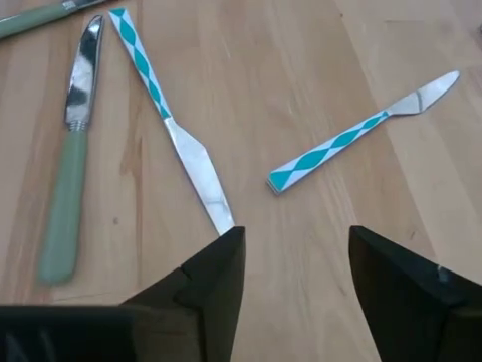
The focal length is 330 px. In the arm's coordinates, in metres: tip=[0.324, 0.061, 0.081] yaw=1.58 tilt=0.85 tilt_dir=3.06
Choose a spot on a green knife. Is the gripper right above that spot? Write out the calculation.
Green knife: pixel (65, 213)
Going straight down, the gripper lands at: (267, 287)
Gap right in the image ≈ -0.119 m
Gap up in the image ≈ 0.037 m
Image right, in the arm's axes = (cos(yaw), sin(yaw)) = (cos(1.58), sin(1.58)) = (-0.009, 1.000)
Image up, in the arm's axes = (-sin(yaw), cos(yaw)) = (-1.000, -0.009)
Move = gap right × image right + gap up × image up = -0.119 × (-0.009, 1.000) + 0.037 × (-1.000, -0.009) = (-0.036, -0.119) m
New position = tip + move = (0.324, 0.061) + (-0.036, -0.119) = (0.288, -0.058) m
Length of the move = √((-0.036)² + (-0.119)²) = 0.124 m
Lined up (within 0.02 m)? 0.124 ≥ 0.02, so no
